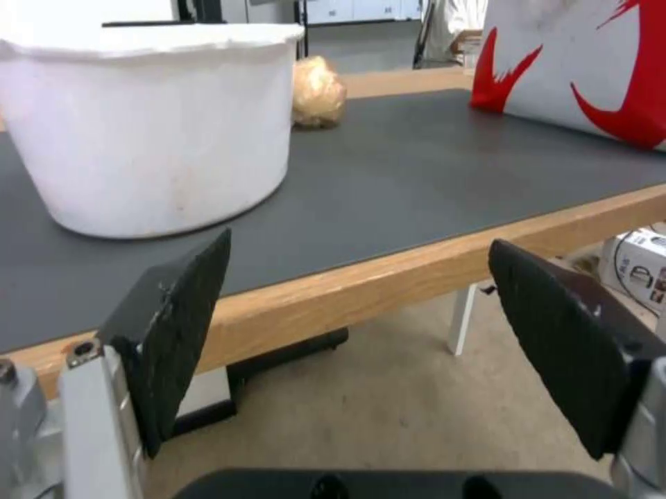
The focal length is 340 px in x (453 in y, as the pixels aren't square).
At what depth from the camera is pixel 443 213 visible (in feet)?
0.834

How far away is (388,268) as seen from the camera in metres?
0.204

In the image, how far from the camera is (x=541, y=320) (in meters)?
0.099

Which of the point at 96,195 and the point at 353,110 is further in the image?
the point at 353,110

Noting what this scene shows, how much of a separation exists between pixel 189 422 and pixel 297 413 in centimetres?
33.3

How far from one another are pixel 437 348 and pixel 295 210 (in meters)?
1.124

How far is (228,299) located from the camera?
0.180m

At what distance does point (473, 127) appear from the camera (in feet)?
1.410

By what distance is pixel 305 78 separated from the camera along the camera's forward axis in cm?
40.5

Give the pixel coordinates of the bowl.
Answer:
[149, 125]

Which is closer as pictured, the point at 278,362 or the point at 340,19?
the point at 278,362

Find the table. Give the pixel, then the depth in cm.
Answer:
[388, 277], 20.1 cm

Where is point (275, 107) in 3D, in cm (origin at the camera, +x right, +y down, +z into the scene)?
(-4.2, -7.8, 24.4)

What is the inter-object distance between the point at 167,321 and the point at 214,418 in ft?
3.593

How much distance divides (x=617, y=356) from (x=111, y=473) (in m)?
0.104

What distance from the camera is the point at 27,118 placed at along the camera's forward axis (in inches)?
7.18

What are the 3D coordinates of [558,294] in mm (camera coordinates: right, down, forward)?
(63, 9, 93)

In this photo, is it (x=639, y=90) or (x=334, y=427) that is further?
(x=334, y=427)

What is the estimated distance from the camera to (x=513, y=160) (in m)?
0.339
